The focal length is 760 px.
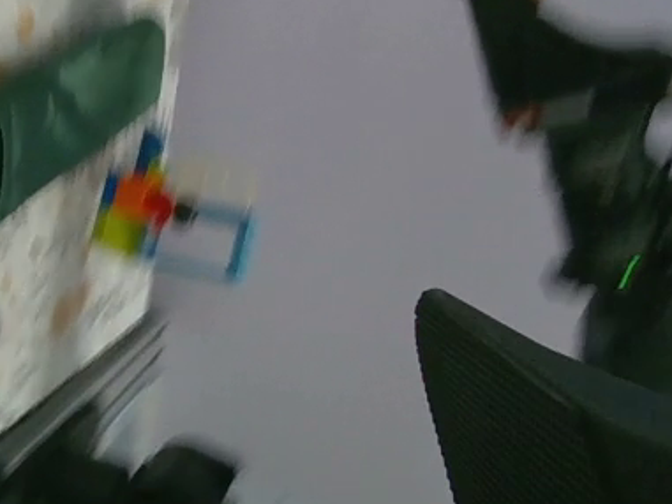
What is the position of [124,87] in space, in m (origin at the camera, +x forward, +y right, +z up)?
(0.522, -0.152, 0.118)

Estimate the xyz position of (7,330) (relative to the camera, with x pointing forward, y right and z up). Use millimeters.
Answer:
(487, -221, -54)

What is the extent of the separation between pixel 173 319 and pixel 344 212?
24.2 cm

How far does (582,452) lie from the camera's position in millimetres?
89

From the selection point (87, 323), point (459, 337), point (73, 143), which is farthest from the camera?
point (87, 323)

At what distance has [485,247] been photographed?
853mm

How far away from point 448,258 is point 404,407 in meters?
0.18

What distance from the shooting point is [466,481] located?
0.13 m

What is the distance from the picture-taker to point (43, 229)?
51.0cm

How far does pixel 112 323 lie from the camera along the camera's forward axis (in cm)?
69.7

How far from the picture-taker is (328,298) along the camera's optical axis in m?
0.88

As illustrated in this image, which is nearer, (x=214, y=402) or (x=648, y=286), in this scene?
(x=648, y=286)

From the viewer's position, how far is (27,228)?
48.4cm

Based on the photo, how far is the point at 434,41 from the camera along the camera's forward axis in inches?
31.76

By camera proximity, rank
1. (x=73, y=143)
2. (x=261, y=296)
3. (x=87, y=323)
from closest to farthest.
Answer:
1. (x=73, y=143)
2. (x=87, y=323)
3. (x=261, y=296)

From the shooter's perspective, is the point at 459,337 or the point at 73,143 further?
the point at 73,143

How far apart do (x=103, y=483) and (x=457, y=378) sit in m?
0.52

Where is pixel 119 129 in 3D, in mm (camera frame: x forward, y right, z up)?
(535, -159, 90)

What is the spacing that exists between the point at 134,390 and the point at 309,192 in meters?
0.29

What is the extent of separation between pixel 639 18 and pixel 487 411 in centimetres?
76.9

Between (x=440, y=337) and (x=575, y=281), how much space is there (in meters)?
0.38

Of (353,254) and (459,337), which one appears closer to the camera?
(459,337)

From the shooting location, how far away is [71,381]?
0.63 m
